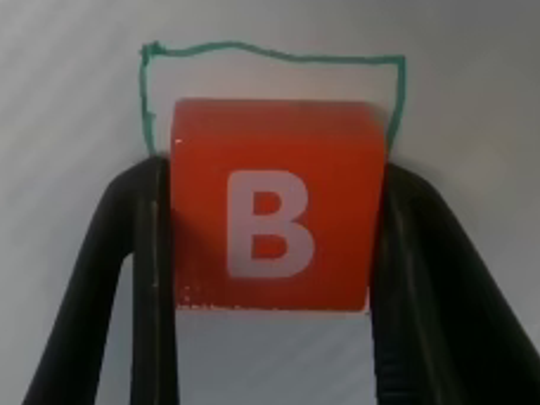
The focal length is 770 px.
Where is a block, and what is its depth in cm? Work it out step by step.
Pixel: (278, 162)
Opposite edges: (278, 100), (278, 309)
Apparent size = 309 - 100 = 209 px
Real size ≈ 3.1 cm
Depth = focal length · real size / apparent size = 770 · 3.1 / 209 = 11.4 cm
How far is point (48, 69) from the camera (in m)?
0.116
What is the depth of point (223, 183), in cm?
10.8
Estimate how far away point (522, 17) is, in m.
0.112
